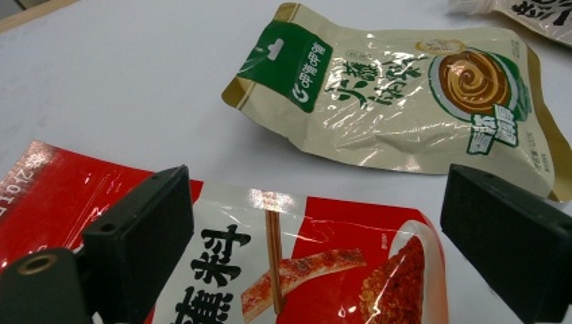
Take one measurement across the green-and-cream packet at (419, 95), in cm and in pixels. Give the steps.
True size ≈ 17.3 cm
Edges: (243, 65), (551, 118)
Apparent size = √((551 - 243)² + (118 - 65)²) = 313 px
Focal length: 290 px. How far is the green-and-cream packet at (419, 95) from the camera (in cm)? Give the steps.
Depth = focal length × true size / apparent size = 290 × 17.3 / 313 = 16.0 cm
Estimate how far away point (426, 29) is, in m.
0.217
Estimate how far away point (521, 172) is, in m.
0.137
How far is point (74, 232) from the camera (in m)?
0.145
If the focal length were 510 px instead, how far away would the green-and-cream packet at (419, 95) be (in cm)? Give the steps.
Depth = focal length × true size / apparent size = 510 × 17.3 / 313 = 28.2 cm
